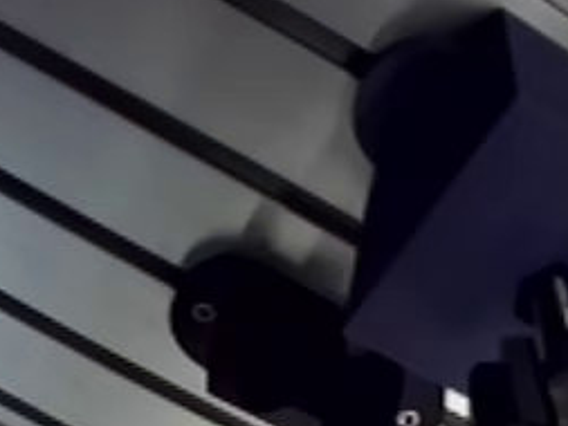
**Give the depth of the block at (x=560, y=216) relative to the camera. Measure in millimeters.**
I'd say 184 millimeters.

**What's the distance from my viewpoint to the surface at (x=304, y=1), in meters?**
0.242 meters from the camera.

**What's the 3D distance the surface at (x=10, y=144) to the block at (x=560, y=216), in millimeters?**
I'd say 185 millimeters.

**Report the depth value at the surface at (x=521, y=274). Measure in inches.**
About 7.5 inches from the camera.

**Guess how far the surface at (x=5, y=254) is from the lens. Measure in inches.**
Maybe 12.1 inches.

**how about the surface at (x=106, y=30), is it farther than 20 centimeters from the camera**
Yes

